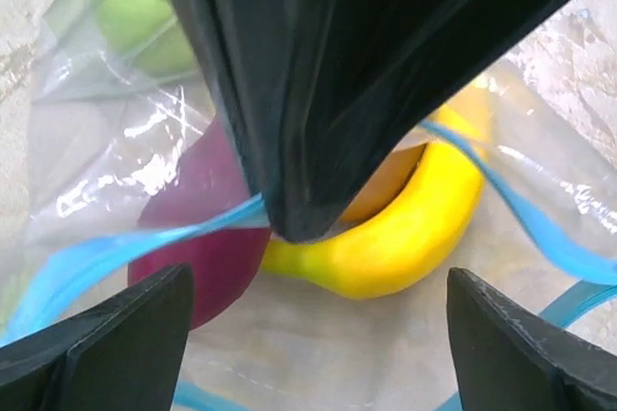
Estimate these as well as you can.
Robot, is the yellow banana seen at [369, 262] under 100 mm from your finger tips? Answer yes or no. yes
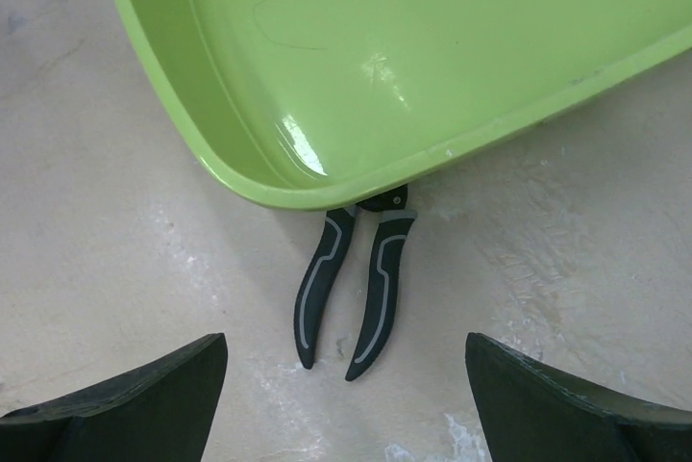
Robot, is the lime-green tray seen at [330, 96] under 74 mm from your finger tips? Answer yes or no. no
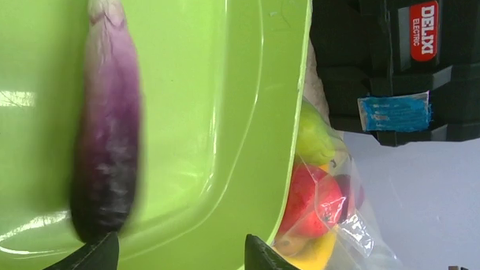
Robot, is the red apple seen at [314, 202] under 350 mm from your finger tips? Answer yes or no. yes
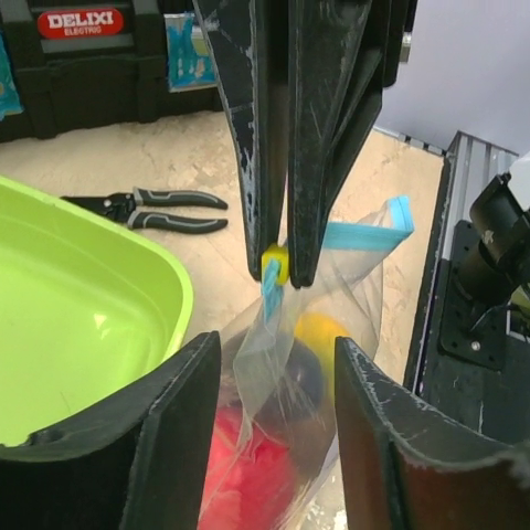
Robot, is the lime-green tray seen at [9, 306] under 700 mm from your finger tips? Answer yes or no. yes
